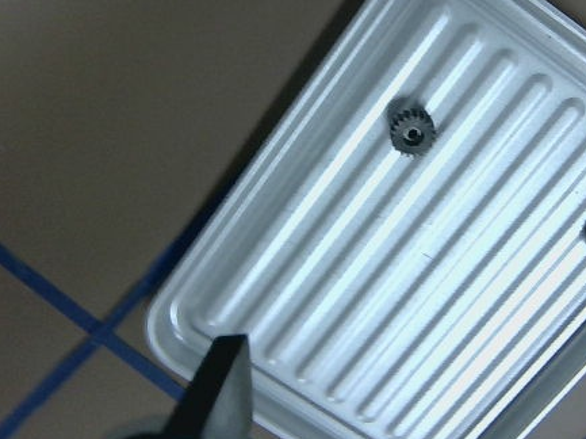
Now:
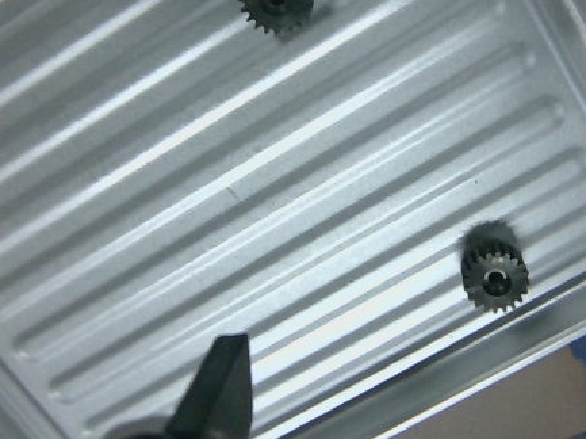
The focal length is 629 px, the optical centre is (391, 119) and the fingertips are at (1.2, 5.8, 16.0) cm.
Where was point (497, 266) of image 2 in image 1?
out of view
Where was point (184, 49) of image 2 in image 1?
[367, 181]
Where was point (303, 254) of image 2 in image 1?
[484, 276]
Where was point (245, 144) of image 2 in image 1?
[422, 223]
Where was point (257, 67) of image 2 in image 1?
[413, 175]
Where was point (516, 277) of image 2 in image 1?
out of view
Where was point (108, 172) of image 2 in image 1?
[347, 269]
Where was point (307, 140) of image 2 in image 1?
[460, 206]
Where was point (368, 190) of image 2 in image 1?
[509, 222]
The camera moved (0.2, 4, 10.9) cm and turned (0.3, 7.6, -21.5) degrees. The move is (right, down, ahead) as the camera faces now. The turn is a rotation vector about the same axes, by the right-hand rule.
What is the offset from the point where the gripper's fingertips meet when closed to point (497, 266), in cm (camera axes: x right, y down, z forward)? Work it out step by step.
Match in image 1: out of view, so can't triangulate
Depth ≈ 20.7 cm
Right of the camera = (x - centre x) × depth / focal length = (497 - 391) × 20.7 / 629 = 3.5 cm
Down from the camera = (y - centre y) × depth / focal length = (266 - 119) × 20.7 / 629 = 4.8 cm
From the fingertips = (right, down, depth) - fingertips = (3.5, 4.8, 20.7) - (1.2, 5.8, 16.0) = (2.3, -1.0, 4.7) cm
Between the fingers? no
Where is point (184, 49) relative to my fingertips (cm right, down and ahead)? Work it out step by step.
Match in image 1: (367, 181)
Lens distortion: small
With the camera's turn undone = (367, 181) rotated by (-0.3, -7.6, 21.5) degrees = (262, 156)
Shift in y = 156 - 49 = 107 px
Pixels from centre = 156 - 119 = 37 px
Depth = (focal length × move down - pixels from centre × move ahead) / shift = (629 × 4 - 37 × 10.9) / 107 = (2516 - 403.3) / 107 = 2112.7 / 107 = 19.7 cm
Right of the camera = (x - centre x) × depth / focal length = (184 - 391) × 19.7 / 629 = -6.5 cm
Down from the camera = (y - centre y) × depth / focal length = (49 - 119) × 19.7 / 629 = -2.2 cm
From the fingertips = (right, down, depth) - fingertips = (-6.5, -2.2, 19.7) - (1.2, 5.8, 16.0) = (-7.7, -8.0, 3.7) cm
Between the fingers? no
